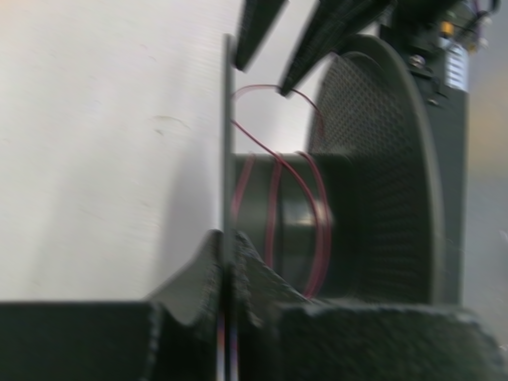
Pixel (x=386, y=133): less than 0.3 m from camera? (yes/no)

yes

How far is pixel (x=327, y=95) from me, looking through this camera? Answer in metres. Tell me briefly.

The picture puts pixel (x=327, y=95) at a depth of 0.214 m.

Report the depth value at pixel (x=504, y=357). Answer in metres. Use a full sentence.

The estimated depth of pixel (x=504, y=357) from the camera is 0.422 m.

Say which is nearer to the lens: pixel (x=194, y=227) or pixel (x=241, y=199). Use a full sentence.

Of pixel (x=194, y=227) and pixel (x=241, y=199), nearest the camera position is pixel (x=241, y=199).

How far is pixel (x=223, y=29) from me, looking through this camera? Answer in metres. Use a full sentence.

The distance from the camera to pixel (x=223, y=29) comes out to 0.421 m.

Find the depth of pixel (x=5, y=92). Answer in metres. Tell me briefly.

The camera is separated from pixel (x=5, y=92) by 0.343 m.

